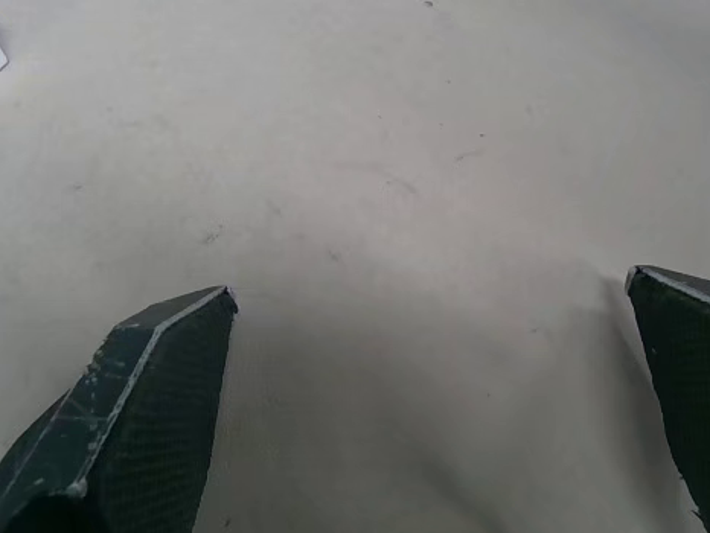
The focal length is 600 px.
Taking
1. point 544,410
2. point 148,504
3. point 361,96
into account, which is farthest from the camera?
point 361,96

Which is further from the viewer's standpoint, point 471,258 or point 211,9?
point 211,9

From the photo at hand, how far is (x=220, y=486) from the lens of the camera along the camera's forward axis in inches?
3.69

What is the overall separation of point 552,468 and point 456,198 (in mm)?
53

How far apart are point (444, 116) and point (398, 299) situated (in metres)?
0.046

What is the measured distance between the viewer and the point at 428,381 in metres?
0.099

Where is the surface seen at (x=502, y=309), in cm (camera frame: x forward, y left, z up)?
(10.4, -2.6, -0.8)

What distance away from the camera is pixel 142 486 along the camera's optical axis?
0.067 m

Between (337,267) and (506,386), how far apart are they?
0.037 metres

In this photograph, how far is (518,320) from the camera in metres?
0.102

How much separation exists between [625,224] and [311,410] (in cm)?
6.9

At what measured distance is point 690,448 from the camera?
0.261 feet

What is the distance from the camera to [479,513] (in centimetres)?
8.8

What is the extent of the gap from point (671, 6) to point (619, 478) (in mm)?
122

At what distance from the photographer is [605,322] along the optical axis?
10.0 cm

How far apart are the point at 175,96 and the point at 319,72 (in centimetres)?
3.3

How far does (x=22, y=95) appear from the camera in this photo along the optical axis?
0.140m

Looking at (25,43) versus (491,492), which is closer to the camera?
(491,492)

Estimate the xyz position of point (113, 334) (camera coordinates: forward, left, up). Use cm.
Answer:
(7.2, 2.9, -0.8)

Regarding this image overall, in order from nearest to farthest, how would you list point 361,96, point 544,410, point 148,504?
point 148,504, point 544,410, point 361,96

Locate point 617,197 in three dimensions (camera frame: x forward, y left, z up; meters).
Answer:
(0.118, -0.053, 0.014)

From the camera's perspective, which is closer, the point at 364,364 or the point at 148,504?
the point at 148,504

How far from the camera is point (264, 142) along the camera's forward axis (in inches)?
5.10
